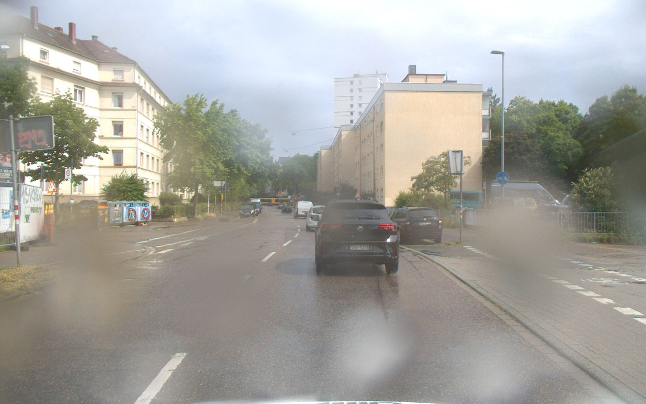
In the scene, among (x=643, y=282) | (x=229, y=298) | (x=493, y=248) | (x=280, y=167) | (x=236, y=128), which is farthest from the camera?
(x=280, y=167)

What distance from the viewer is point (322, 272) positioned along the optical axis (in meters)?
11.0

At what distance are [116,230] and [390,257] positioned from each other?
26.1m

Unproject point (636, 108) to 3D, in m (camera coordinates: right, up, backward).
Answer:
(39.47, 11.16, -68.63)

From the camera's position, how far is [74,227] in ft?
116

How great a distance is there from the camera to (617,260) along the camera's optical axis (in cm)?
1426

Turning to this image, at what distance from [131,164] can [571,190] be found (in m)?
49.3

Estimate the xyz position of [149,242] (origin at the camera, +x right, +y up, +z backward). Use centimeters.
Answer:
(-690, -153, -2196)

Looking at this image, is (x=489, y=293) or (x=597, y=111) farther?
(x=597, y=111)

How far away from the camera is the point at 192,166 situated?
47.3m

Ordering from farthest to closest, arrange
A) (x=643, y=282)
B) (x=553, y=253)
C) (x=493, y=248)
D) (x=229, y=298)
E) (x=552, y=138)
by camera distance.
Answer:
(x=552, y=138), (x=493, y=248), (x=553, y=253), (x=643, y=282), (x=229, y=298)

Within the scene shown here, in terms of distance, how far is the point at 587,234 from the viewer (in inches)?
810

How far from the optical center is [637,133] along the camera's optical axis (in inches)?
2560

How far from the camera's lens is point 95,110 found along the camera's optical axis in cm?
5953

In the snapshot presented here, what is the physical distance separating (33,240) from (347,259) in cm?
1408

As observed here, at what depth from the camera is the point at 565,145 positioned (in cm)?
6679

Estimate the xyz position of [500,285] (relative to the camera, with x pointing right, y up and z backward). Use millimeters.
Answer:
(3056, -1373, -9454)

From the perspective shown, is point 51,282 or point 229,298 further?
point 51,282

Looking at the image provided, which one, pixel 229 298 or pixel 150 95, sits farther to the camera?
pixel 150 95

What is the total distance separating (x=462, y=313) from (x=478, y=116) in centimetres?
6536

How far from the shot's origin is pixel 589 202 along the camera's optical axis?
2133 centimetres

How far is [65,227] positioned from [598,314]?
33748mm

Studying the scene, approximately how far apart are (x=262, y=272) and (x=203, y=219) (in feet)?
131
